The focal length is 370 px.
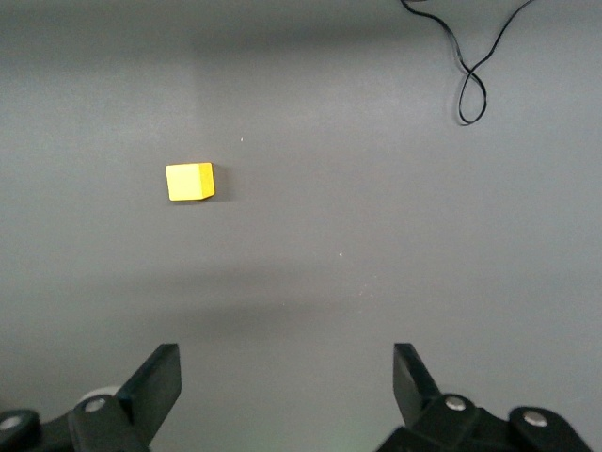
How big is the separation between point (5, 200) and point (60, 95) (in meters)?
0.19

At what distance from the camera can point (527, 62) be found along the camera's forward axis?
20.55 inches

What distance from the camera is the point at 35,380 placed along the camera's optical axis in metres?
0.63

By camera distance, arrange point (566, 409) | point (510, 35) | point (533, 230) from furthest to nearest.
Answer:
point (566, 409) > point (533, 230) > point (510, 35)

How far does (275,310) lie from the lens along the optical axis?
60.0 centimetres

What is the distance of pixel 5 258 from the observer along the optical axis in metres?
0.59

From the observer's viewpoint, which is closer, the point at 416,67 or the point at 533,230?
the point at 416,67

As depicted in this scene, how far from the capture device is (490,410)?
0.63m

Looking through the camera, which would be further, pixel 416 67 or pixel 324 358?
pixel 324 358

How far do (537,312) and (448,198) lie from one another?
247mm

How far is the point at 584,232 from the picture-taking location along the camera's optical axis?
1.858ft

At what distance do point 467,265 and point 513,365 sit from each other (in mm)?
200

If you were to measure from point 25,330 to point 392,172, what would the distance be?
665mm

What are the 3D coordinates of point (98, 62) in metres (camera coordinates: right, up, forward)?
(-0.303, 0.243, 0.533)

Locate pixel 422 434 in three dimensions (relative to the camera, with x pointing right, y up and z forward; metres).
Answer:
(0.029, -0.050, 0.087)

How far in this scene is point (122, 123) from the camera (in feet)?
1.80

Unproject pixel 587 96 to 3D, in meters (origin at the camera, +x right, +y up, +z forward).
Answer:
(0.416, 0.192, 0.529)

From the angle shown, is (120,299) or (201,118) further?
(120,299)

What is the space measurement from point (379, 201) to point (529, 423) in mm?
483

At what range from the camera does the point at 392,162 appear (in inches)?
21.74

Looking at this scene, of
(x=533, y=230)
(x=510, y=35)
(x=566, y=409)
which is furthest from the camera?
(x=566, y=409)

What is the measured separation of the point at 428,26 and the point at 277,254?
1.321ft

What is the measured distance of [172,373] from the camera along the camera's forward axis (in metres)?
0.15
